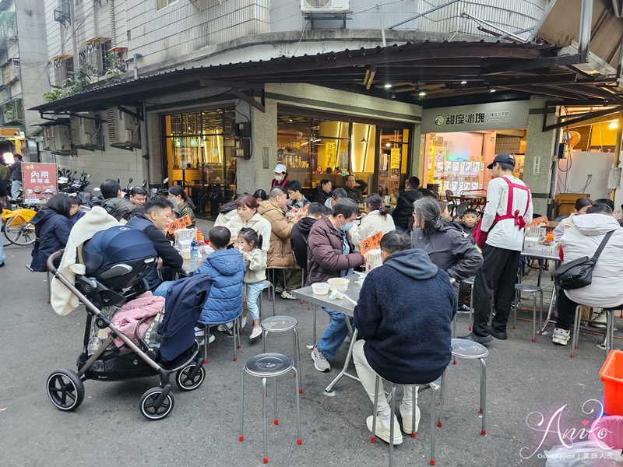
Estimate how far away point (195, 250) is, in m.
5.14
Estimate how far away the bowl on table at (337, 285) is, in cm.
383.8
